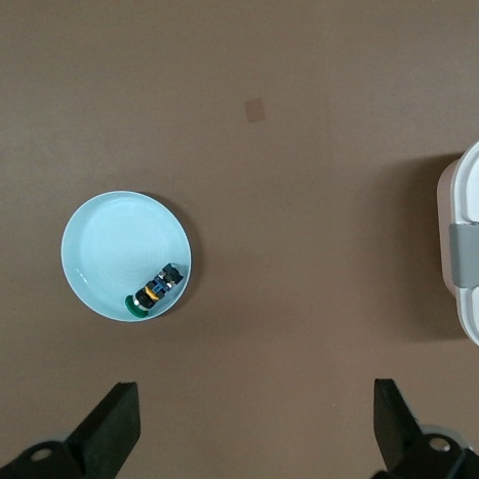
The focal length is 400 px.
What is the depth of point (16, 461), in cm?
10.1
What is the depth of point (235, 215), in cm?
54.9
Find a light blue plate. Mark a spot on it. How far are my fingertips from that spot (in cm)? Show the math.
Where the fingertips would meet: at (259, 387), depth ~ 16.4 cm
Light blue plate: at (122, 235), depth ~ 56.0 cm
Ahead = object depth - fingertip depth = 56.0 - 16.4 = 39.6 cm
Right of the fingertips ~ -21.8 cm
Down from the fingertips ~ -6.5 cm
Straight-line distance = sqrt(ahead**2 + right**2 + down**2) = sqrt(39.6**2 + (-21.8)**2 + (-6.5)**2) = 45.7 cm
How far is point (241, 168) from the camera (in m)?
0.539
